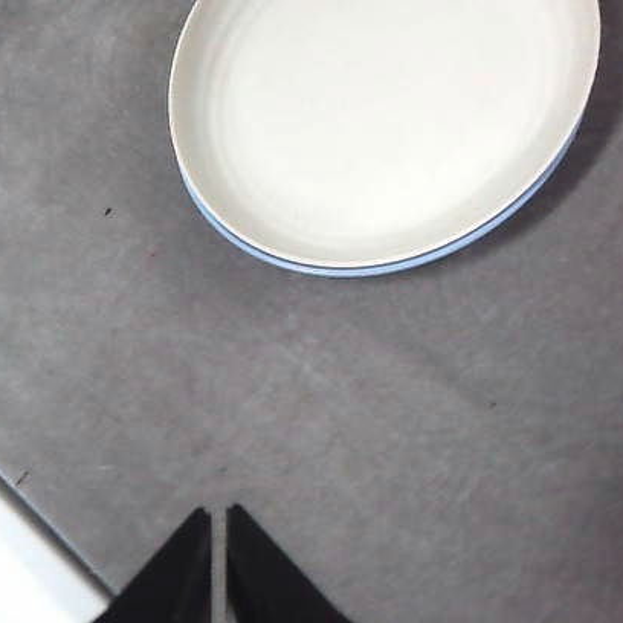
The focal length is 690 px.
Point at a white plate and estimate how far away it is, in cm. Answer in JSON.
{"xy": [387, 124], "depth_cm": 34.9}
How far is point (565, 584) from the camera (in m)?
0.280
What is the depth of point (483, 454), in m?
0.302
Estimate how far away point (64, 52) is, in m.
0.440
